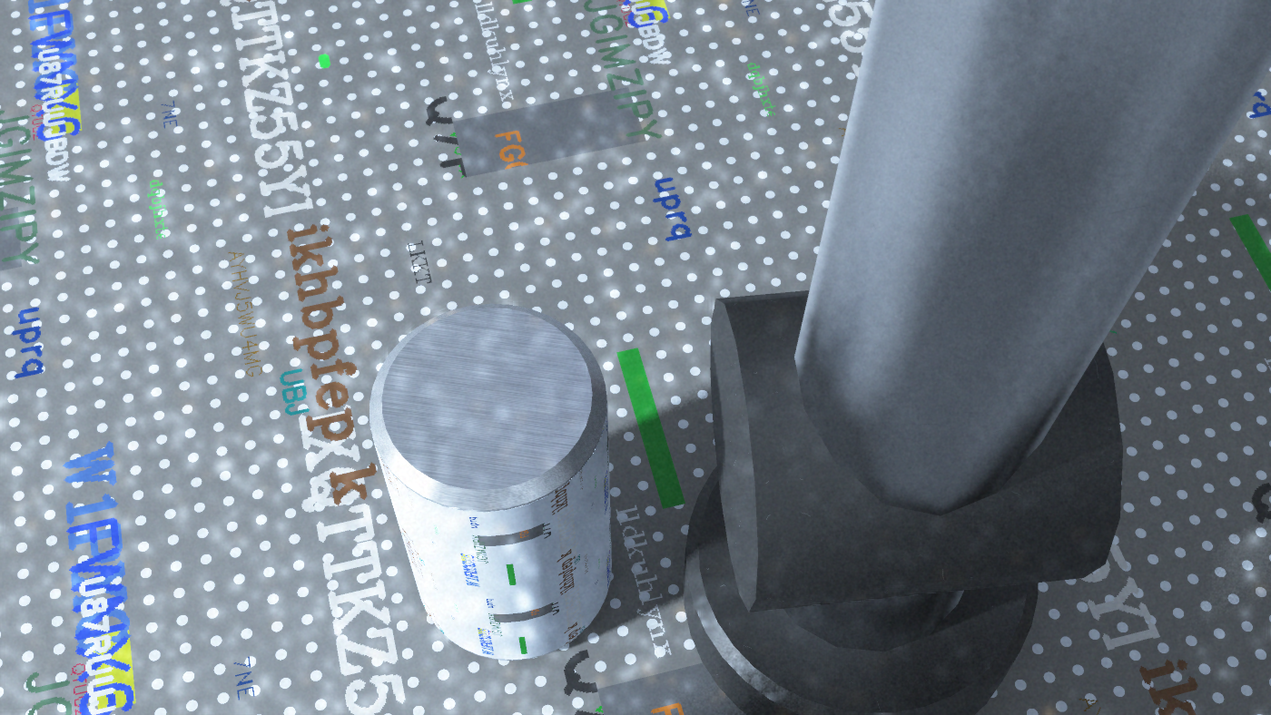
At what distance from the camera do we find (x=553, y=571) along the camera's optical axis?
45.8 centimetres

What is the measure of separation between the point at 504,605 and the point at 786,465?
0.124 meters

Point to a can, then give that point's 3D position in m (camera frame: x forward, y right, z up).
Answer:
(498, 475), at (0.413, -0.037, -0.032)

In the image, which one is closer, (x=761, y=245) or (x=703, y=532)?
(x=703, y=532)

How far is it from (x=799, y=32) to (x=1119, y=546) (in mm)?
259

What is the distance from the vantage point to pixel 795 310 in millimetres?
407

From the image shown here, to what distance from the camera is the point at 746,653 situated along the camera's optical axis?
47.8 centimetres

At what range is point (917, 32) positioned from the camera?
250mm

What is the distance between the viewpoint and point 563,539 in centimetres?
44.4

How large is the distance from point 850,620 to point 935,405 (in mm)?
142

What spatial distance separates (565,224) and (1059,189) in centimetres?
36.3

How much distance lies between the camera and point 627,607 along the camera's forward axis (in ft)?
1.717

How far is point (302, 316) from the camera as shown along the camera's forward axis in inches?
23.00

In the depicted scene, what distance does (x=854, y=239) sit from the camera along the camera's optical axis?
0.310m

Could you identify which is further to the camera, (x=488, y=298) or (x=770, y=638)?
(x=488, y=298)

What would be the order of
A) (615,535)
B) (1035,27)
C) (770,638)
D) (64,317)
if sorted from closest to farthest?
(1035,27), (770,638), (615,535), (64,317)

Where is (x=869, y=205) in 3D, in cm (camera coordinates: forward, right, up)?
(29.7, 4.5, 2.9)

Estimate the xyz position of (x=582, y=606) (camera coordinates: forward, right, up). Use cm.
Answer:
(49.7, -1.7, -8.0)
